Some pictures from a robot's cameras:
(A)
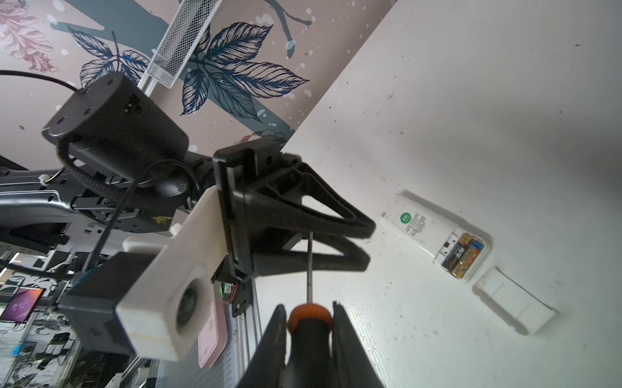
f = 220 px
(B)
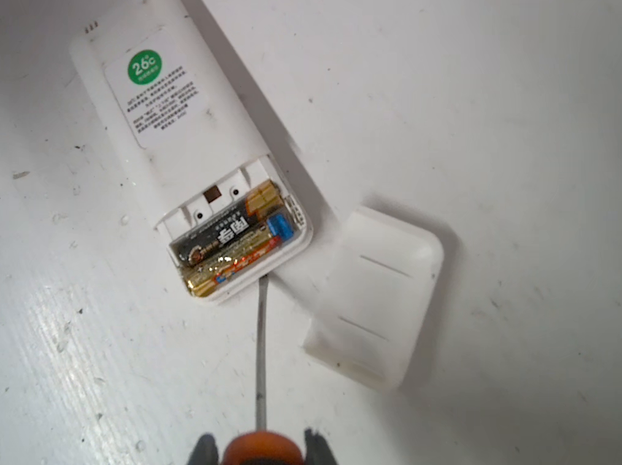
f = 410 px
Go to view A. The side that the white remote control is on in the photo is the right.
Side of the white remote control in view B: left.
